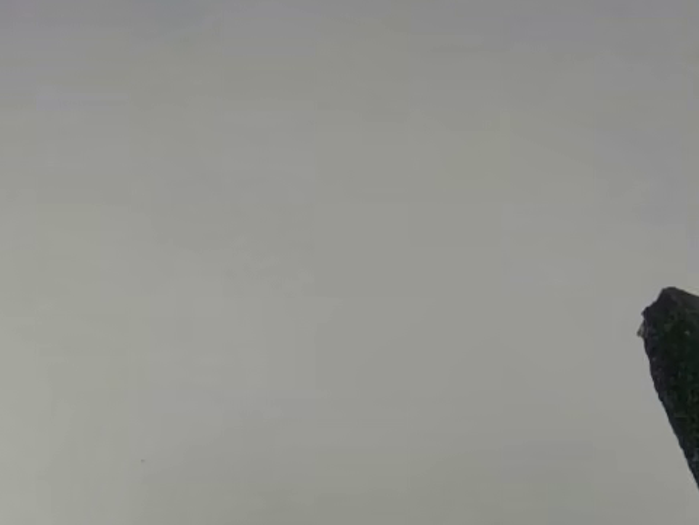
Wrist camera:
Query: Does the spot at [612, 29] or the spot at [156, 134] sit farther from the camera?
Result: spot at [612, 29]
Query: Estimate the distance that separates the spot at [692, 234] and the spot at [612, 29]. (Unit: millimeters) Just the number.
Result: 169
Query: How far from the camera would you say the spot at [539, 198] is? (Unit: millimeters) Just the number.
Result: 409
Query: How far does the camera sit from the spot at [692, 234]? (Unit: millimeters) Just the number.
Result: 402
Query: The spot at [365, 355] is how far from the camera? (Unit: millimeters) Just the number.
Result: 327
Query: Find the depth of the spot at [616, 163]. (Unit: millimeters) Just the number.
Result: 434
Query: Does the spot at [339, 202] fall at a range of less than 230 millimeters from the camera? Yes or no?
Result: no
